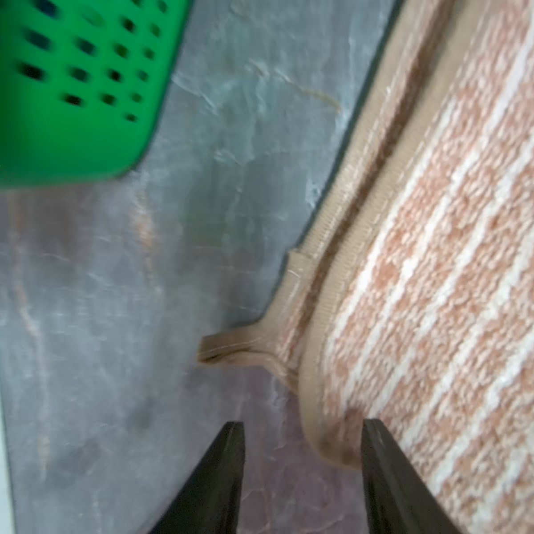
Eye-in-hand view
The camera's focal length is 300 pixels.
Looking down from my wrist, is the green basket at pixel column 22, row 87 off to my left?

Yes

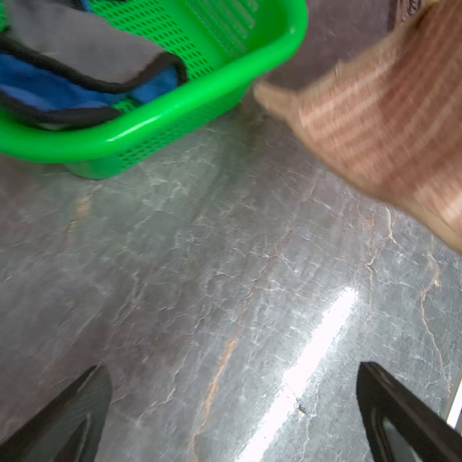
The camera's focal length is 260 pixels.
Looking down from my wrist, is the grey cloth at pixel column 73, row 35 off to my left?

Yes

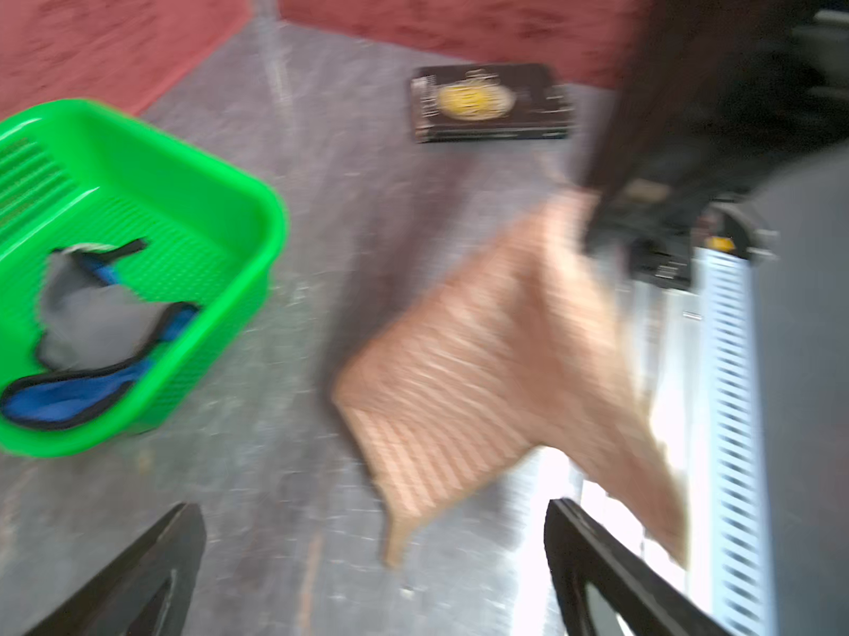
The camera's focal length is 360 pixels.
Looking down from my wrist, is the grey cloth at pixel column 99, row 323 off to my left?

Yes

